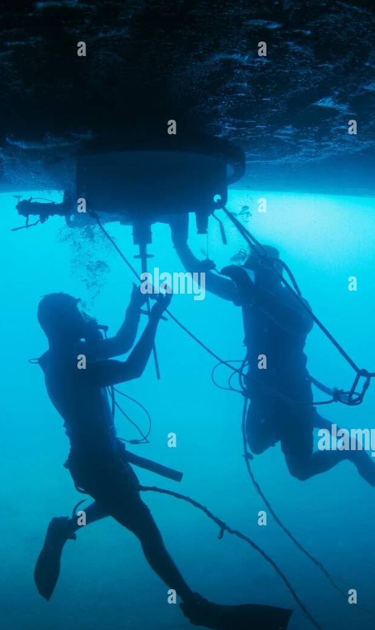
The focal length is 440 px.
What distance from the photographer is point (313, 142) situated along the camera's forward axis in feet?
14.0

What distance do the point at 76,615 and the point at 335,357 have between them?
57384mm

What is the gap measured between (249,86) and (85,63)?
107cm

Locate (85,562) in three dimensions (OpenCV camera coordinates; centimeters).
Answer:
(-214, 517, 924)

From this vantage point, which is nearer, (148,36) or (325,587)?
(148,36)

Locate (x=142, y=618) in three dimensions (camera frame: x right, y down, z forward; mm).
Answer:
(-714, 4850, 7091)

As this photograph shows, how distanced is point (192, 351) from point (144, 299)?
57164mm

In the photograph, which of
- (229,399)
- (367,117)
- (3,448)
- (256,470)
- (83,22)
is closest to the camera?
(83,22)

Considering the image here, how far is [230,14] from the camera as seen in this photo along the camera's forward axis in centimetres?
209

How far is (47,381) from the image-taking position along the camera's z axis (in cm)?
475

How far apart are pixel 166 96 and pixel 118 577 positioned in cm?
864

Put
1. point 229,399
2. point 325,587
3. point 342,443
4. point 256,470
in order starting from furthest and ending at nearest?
point 229,399
point 256,470
point 325,587
point 342,443

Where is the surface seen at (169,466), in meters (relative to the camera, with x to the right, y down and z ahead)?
(-0.77, 6.34, 18.63)

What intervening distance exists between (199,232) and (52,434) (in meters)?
36.2

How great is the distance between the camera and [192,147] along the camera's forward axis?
3.55m

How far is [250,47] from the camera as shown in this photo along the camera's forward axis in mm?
2416

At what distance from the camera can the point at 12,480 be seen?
16888 millimetres

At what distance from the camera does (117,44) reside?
231 centimetres

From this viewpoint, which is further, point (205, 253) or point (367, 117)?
point (205, 253)

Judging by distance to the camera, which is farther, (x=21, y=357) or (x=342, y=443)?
(x=21, y=357)

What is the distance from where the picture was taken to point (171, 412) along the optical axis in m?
41.2

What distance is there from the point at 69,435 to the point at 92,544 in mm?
6803

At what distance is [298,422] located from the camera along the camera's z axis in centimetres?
550
